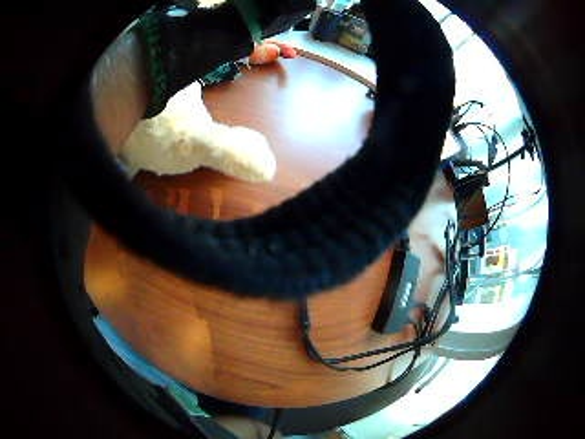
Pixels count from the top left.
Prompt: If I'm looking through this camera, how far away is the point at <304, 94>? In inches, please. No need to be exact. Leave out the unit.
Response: 7

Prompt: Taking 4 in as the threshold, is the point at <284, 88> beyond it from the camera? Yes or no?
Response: yes

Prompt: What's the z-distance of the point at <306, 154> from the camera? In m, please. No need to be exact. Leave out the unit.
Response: 0.15

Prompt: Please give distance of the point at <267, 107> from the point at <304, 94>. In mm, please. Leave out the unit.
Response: 70

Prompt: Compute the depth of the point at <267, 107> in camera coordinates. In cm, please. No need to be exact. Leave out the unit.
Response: 15

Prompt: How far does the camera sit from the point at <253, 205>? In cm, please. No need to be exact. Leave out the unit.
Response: 13

